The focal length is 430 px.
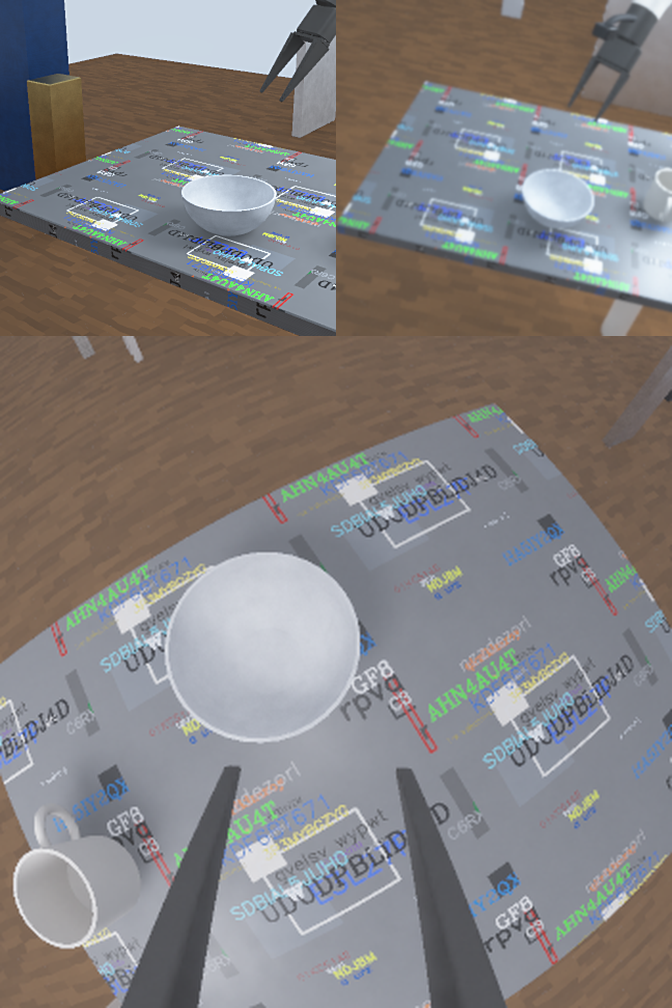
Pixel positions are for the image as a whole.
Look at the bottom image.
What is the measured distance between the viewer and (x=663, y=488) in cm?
149.5

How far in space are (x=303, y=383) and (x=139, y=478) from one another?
31.21 inches

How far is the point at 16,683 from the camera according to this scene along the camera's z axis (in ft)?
1.22

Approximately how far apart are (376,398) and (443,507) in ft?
4.70

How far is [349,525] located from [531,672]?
0.771ft

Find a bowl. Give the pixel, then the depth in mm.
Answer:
[263, 647], 386 mm

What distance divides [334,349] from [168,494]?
3.438ft

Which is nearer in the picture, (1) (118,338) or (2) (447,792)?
(2) (447,792)

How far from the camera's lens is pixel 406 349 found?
5.238 ft

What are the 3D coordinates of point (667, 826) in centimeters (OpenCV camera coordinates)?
(37.6, 17.3, 36.1)

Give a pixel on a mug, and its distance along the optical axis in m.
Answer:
(63, 889), 0.314 m

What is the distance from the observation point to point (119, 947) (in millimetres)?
320

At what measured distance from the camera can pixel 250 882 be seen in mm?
343

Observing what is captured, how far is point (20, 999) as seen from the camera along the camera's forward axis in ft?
3.09

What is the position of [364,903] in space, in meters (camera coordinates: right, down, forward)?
(0.027, 0.206, 0.342)

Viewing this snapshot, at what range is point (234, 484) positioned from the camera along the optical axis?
1.39 meters

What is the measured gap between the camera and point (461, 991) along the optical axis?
0.243 ft

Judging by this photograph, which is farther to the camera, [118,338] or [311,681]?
[118,338]
